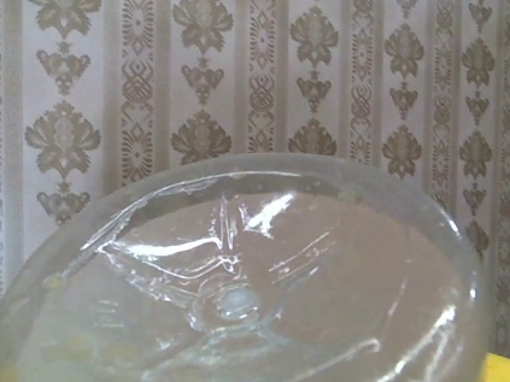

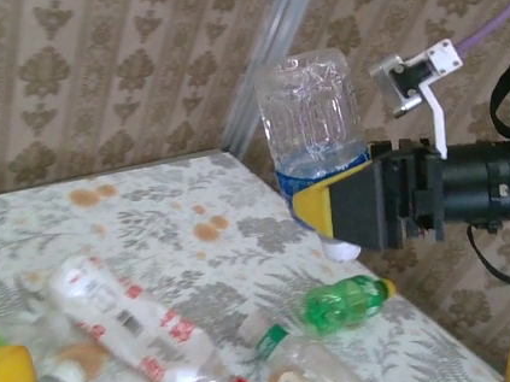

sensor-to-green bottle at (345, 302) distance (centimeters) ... 60.6
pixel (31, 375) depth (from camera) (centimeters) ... 9.5
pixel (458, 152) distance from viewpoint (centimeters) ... 31.4
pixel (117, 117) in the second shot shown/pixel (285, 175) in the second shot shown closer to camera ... pixel (285, 175) in the second shot shown
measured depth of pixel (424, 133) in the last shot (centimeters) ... 74.9
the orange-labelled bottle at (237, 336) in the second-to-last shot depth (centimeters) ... 7.1
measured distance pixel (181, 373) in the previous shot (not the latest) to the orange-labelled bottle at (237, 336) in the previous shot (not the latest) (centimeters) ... 1.0
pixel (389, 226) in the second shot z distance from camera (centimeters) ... 30.2
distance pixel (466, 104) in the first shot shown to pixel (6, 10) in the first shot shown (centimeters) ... 59.2
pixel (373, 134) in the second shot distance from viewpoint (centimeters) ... 80.6
